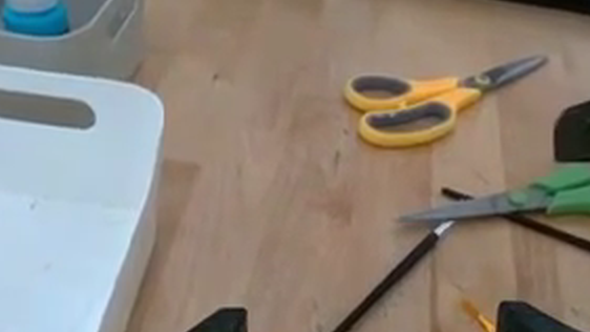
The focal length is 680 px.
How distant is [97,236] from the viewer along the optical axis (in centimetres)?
35.7

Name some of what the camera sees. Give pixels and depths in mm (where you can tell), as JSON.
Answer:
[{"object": "grey bin", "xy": [99, 3]}, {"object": "white tray", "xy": [78, 118], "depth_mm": 342}]

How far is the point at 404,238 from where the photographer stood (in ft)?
1.262

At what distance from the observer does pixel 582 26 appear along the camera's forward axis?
596mm

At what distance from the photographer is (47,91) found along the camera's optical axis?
1.096 feet

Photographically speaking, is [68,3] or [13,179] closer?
[13,179]

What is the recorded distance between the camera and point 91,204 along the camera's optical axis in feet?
1.220

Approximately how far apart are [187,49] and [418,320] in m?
0.271

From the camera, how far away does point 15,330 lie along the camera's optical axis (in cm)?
30.9

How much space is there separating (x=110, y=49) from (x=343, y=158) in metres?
0.155

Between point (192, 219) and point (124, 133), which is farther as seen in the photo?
point (192, 219)

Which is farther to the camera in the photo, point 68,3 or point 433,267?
point 68,3

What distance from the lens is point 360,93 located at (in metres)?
0.487

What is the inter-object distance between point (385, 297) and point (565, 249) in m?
0.119

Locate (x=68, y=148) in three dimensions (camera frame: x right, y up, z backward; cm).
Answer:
(-11.7, 0.9, -35.2)

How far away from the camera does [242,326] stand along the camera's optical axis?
99mm

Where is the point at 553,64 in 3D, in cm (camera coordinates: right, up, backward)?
(20.5, 8.0, -54.2)

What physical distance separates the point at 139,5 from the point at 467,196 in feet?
0.793
